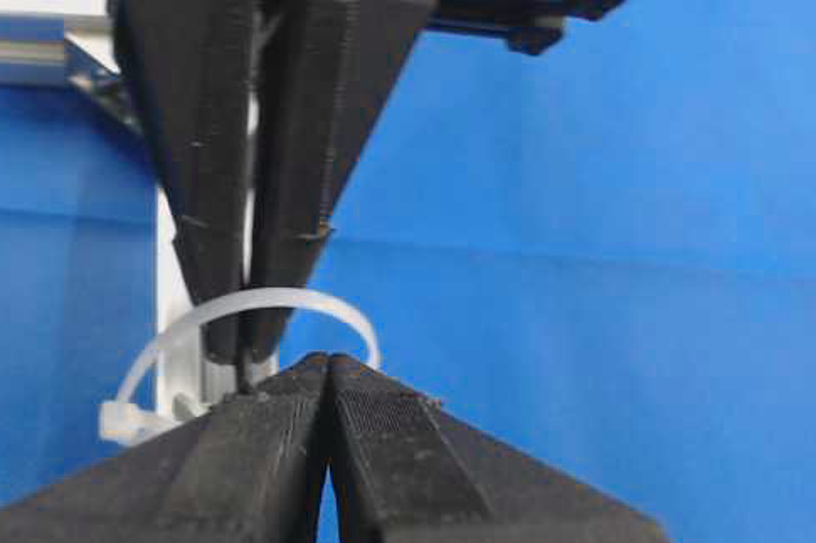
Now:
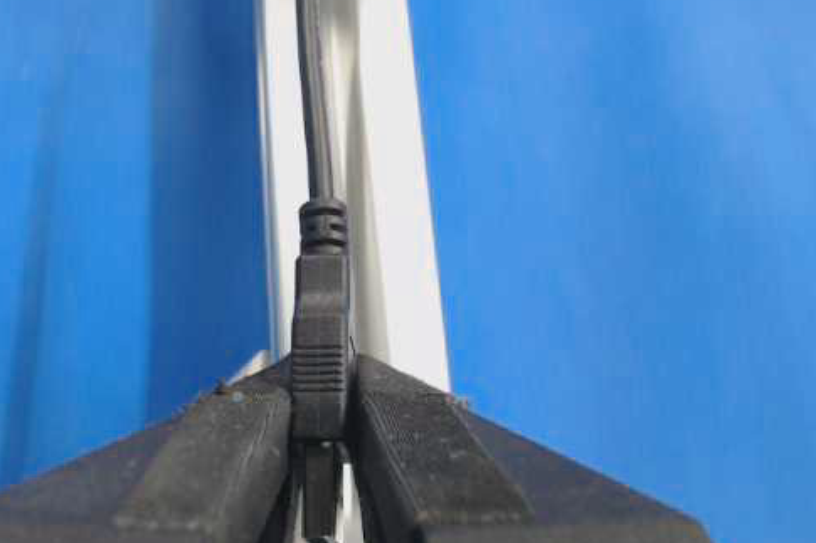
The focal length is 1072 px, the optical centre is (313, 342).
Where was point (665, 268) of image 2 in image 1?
out of view
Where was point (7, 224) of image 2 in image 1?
out of view
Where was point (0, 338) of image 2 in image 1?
out of view
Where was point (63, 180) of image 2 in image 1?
out of view
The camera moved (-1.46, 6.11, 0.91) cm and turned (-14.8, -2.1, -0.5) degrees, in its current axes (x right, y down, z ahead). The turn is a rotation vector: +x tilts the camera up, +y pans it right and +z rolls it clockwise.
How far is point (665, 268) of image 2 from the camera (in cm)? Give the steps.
Same point in image 1: out of view, so can't triangulate
Depth by eye: about 22.8 cm
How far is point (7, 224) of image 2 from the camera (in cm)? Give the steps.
Same point in image 1: out of view, so can't triangulate
Depth by eye: about 21.2 cm
